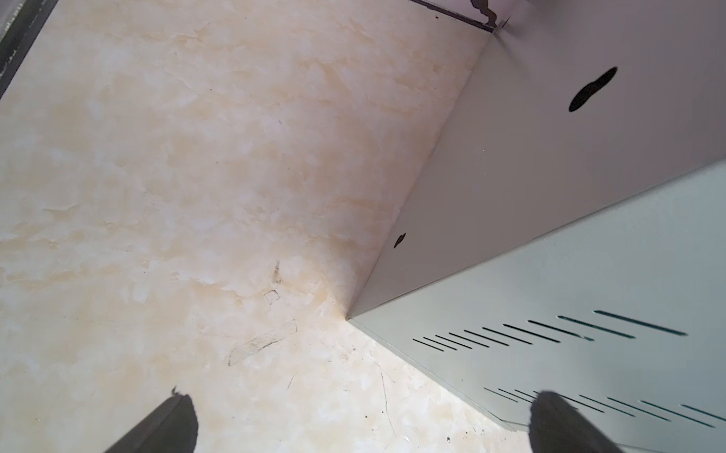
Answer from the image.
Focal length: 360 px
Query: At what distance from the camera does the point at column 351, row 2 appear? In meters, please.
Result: About 0.527 meters.
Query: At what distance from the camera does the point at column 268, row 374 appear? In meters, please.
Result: About 0.337 meters.
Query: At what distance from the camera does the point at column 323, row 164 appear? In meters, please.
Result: About 0.425 meters.
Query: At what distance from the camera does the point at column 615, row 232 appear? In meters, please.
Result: About 0.115 meters.
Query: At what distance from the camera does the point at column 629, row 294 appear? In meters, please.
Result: About 0.134 meters.
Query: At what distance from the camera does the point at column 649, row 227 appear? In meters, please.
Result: About 0.108 meters.
